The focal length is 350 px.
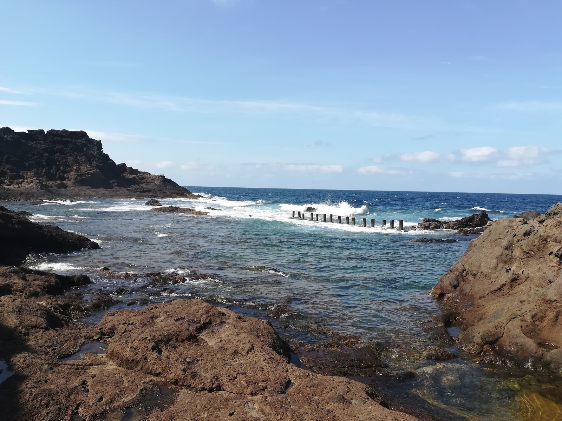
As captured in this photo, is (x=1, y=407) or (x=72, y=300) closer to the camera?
(x=1, y=407)

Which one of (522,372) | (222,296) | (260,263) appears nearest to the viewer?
(522,372)

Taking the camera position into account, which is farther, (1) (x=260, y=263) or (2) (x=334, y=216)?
(2) (x=334, y=216)

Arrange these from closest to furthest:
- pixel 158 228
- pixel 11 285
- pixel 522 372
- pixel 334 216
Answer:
pixel 522 372 < pixel 11 285 < pixel 158 228 < pixel 334 216

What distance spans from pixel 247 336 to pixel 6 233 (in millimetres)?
14333

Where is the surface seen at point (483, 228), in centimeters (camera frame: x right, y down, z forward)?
(1774, 162, 3080)

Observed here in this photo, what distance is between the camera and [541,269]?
9188 millimetres

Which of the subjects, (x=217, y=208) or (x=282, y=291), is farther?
(x=217, y=208)

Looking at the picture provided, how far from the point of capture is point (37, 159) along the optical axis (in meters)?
69.7

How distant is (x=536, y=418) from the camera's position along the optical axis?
19.1 ft

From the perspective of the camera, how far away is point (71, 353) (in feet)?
20.4

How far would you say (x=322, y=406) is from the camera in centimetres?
465

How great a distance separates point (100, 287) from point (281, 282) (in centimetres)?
631

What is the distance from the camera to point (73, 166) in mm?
73438

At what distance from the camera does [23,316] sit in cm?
692

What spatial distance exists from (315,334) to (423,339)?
8.99ft

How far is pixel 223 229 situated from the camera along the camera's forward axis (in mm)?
28625

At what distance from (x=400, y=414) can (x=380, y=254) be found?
51.8 ft

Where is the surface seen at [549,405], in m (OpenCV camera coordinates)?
(4.69, 3.40, 6.14)

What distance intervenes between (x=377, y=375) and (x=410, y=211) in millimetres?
50745

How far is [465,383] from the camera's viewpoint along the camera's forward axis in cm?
686

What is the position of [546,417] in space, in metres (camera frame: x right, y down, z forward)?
(4.39, 3.43, 5.81)

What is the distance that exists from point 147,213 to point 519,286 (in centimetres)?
3826
